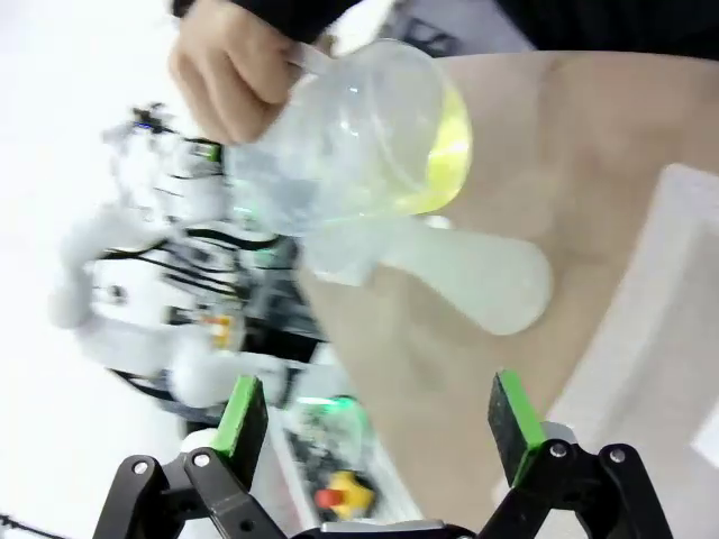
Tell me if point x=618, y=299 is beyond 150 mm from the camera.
Yes.

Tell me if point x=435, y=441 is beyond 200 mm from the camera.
Yes.

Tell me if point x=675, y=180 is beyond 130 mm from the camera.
Yes.

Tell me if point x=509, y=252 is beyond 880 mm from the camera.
No.

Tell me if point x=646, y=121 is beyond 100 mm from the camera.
Yes.

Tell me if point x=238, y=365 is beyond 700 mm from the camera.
Yes.

